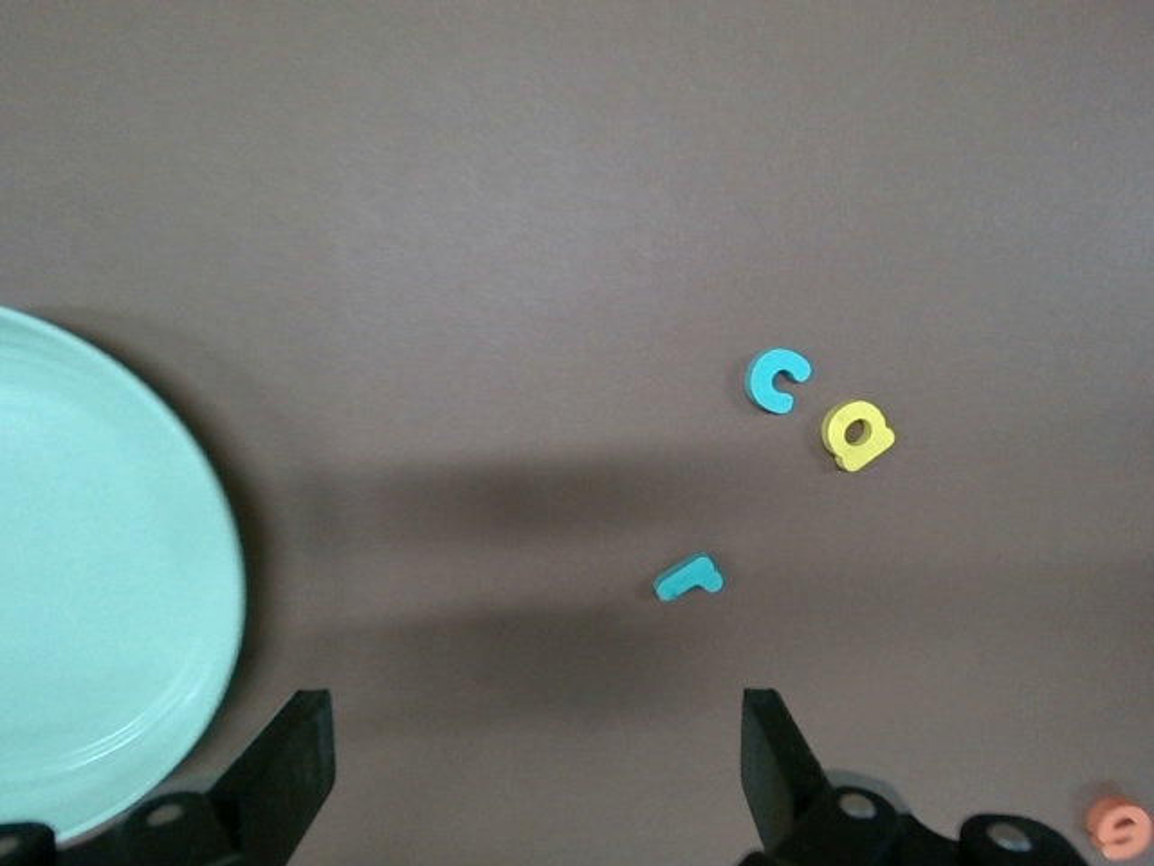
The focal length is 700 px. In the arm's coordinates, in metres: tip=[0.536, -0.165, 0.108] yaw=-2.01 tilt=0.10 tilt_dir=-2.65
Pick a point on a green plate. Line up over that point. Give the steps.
Green plate: at (121, 572)
Going straight down, the gripper lands at: (532, 553)
Gap right in the image ≈ -0.153 m
Gap up in the image ≈ 0.002 m
Image right, in the arm's axes = (cos(yaw), sin(yaw)) = (cos(-2.01), sin(-2.01)) = (-0.425, -0.905)
Image up, in the arm's axes = (-sin(yaw), cos(yaw)) = (0.905, -0.425)
Move = gap right × image right + gap up × image up = -0.153 × (-0.425, -0.905) + 0.002 × (0.905, -0.425) = (0.067, 0.138) m
Target = tip + move = (0.536, -0.165) + (0.067, 0.138) = (0.603, -0.027) m
Distance to move = √(0.067² + 0.138²) = 0.153 m
Already lined up (within 0.02 m)? 0.153 ≥ 0.02, so no
